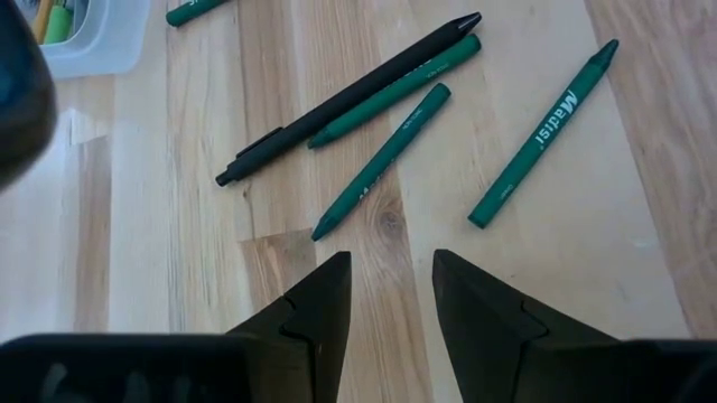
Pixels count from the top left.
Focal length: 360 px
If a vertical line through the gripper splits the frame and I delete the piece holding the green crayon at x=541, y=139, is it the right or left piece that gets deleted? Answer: right
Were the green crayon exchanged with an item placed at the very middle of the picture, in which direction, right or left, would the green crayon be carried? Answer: left
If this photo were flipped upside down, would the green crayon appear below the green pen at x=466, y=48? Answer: no
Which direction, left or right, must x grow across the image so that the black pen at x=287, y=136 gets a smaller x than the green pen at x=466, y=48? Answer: right
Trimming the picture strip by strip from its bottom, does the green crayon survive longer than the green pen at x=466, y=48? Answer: no
